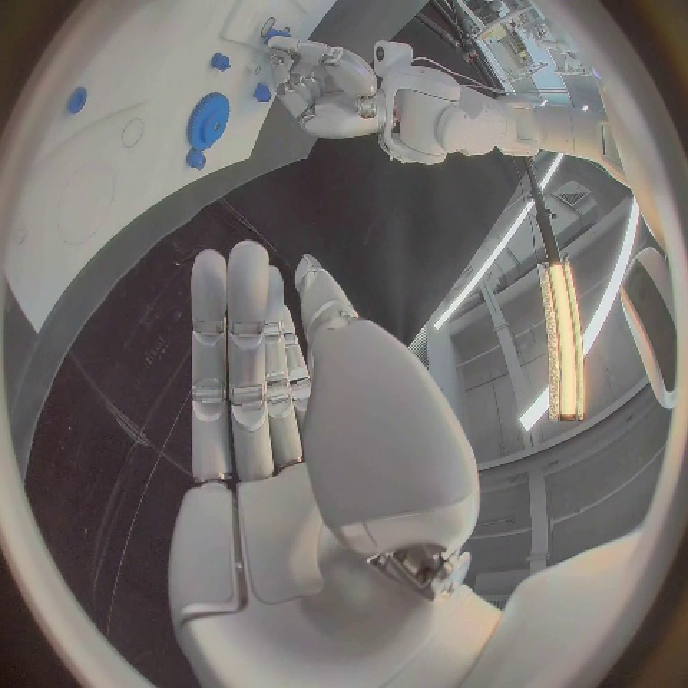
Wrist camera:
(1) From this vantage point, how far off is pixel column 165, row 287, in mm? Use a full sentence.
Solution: From where the picture was taken, pixel column 165, row 287 is about 554 millimeters away.
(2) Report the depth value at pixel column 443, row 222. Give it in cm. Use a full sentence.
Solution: The distance from the camera to pixel column 443, row 222 is 99.8 centimeters.
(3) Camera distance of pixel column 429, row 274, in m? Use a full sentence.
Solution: From the lens, pixel column 429, row 274 is about 1.181 meters away.
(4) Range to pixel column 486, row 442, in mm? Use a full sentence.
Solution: The distance between the lens and pixel column 486, row 442 is 1979 millimeters.
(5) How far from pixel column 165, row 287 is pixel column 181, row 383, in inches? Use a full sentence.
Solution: The 3D distance between pixel column 181, row 383 and pixel column 165, row 287 comes to 11.9 inches.
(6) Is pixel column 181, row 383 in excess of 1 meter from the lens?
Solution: No.
